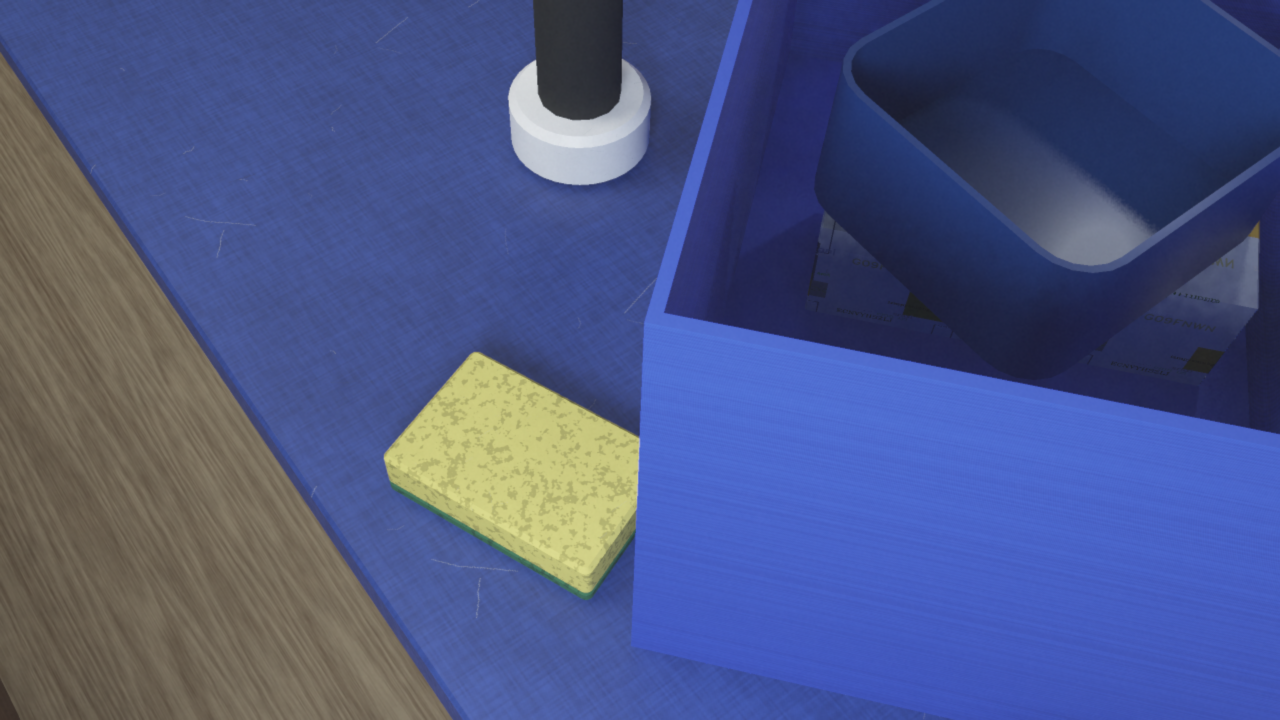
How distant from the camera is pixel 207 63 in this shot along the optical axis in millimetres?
757

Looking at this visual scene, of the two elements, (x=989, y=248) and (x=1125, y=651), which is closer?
(x=1125, y=651)

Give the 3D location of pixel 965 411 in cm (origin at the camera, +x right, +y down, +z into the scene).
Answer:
(9.2, 1.4, 37.6)

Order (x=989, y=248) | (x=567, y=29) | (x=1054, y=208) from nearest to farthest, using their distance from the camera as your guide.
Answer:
(x=989, y=248) < (x=1054, y=208) < (x=567, y=29)

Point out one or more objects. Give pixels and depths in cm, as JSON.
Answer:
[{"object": "bin", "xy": [1053, 157], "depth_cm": 60.5}]

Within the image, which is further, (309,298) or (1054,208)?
(309,298)

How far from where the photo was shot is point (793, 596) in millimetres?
487

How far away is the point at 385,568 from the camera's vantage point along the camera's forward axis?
0.573 meters

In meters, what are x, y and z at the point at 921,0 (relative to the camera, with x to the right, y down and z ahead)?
(0.152, -0.194, 0.719)

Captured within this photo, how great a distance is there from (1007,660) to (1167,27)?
0.958ft

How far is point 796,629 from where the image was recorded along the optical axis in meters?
0.508

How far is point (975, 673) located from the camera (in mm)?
502

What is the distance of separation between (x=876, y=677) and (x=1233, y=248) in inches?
9.76

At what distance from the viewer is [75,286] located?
185.1 cm

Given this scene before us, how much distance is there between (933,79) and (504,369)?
23.4 centimetres

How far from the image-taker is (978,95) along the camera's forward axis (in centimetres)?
62.5

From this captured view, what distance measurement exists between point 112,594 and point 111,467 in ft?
0.590

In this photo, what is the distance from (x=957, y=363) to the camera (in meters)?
0.641
